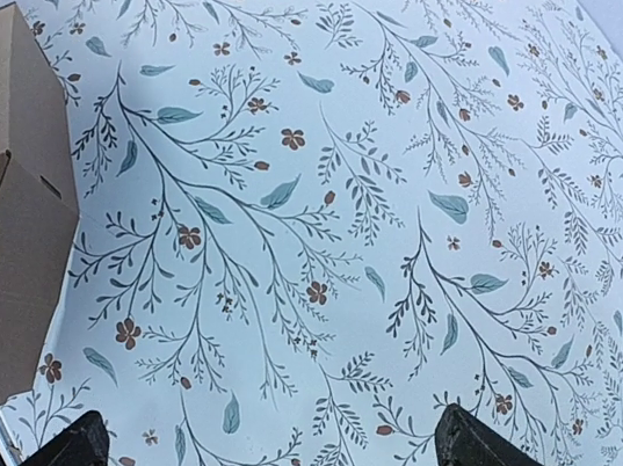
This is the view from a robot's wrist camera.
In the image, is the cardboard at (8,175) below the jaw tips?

No

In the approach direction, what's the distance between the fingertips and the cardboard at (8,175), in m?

0.086m

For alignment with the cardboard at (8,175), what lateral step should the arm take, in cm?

Left by 11.7cm

